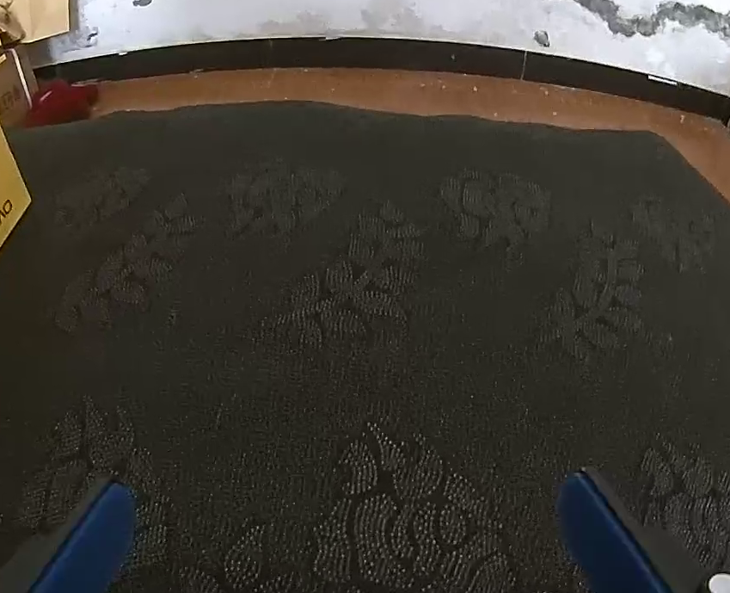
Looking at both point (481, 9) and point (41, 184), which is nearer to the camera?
point (41, 184)

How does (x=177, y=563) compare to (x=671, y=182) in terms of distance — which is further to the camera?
(x=671, y=182)

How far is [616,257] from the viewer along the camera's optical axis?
1.170 feet

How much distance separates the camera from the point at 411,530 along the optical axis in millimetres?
228

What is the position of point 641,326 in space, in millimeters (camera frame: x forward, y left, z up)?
(313, -182, -17)

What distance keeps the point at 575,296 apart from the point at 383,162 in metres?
0.190

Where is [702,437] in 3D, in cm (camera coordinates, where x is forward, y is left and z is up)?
(25.7, -20.0, -7.9)

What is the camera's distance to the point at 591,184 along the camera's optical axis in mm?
417

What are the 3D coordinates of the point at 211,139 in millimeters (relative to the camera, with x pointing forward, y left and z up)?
(451, 138, 144)

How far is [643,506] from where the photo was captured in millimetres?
231

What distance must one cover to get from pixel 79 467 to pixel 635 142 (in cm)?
55.1

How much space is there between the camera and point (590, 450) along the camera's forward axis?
0.255 meters

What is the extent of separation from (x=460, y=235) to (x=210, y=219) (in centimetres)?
18.1

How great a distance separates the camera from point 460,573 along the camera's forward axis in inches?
8.39

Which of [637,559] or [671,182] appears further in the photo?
[671,182]

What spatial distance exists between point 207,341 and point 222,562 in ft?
0.431

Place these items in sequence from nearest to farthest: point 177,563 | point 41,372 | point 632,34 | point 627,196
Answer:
1. point 177,563
2. point 41,372
3. point 627,196
4. point 632,34

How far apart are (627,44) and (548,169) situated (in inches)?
54.11

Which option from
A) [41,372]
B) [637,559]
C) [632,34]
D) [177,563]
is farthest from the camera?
[632,34]

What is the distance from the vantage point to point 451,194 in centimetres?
39.8

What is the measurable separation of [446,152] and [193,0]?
4.511 feet

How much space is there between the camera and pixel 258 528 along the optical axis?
0.744 ft

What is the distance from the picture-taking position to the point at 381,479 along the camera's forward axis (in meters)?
0.245
